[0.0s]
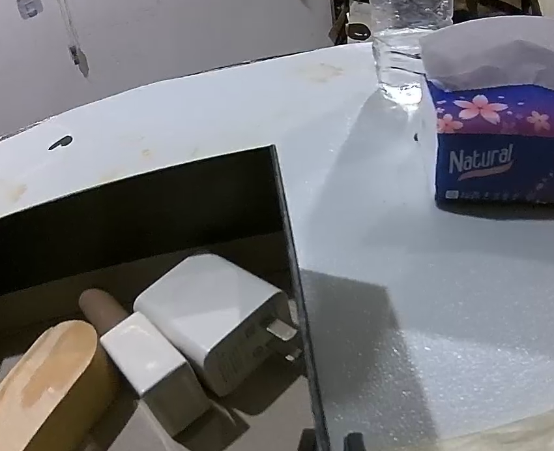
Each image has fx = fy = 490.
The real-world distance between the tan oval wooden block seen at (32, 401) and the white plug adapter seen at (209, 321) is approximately 81 mm.
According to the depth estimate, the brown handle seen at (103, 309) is 203 mm from the camera.
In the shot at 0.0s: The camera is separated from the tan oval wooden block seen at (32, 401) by 168 mm.
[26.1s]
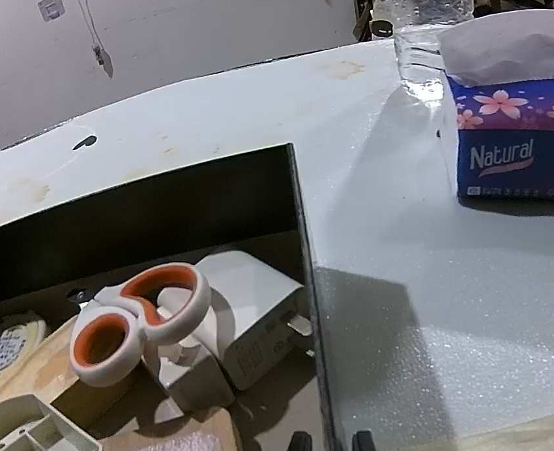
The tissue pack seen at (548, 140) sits 217 mm from the camera.
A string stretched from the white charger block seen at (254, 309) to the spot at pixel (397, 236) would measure 98 mm.
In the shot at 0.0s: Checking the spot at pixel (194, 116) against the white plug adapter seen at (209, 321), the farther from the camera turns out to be the spot at pixel (194, 116).
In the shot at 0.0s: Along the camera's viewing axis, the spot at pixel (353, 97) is 402 mm out.
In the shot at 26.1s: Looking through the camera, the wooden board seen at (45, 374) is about 185 mm away.
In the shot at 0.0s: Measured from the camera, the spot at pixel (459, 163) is 239 mm away.
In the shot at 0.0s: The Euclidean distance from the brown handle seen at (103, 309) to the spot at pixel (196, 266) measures 46 mm.
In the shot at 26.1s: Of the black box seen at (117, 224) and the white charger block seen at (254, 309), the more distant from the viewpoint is the black box.
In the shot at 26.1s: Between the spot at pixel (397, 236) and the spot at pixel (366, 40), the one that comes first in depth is the spot at pixel (397, 236).
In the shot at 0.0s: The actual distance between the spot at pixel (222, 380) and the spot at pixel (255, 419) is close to 20 mm.
